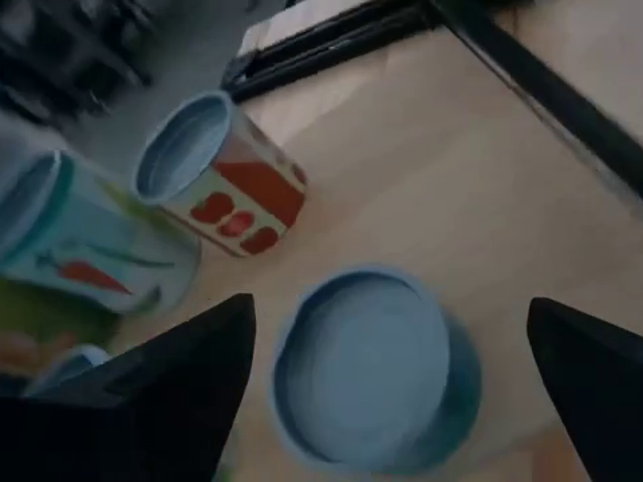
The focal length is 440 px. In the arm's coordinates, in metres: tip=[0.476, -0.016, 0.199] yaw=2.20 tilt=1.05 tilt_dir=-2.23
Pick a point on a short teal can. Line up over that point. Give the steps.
Short teal can: at (374, 368)
Going straight down, the gripper lands at: (436, 355)
Offset right in the picture ≈ -0.020 m
Offset up in the picture ≈ 0.000 m
Picture right, in the arm's axes = (cos(yaw), sin(yaw)) = (cos(2.20), sin(2.20)) = (-0.589, 0.808)
Picture up, in the arm's axes = (-sin(yaw), cos(yaw)) = (-0.808, -0.589)
Move = offset right × picture right + offset up × picture up = -0.020 × (-0.589, 0.808) + 0.000 × (-0.808, -0.589) = (0.012, -0.016) m
New position = tip + move = (0.476, -0.016) + (0.012, -0.016) = (0.488, -0.032) m
Distance to move = √(0.012² + (-0.016)²) = 0.02000 m
Lined up already (within 0.02 m)? 0.02000 ≥ 0.02, so no
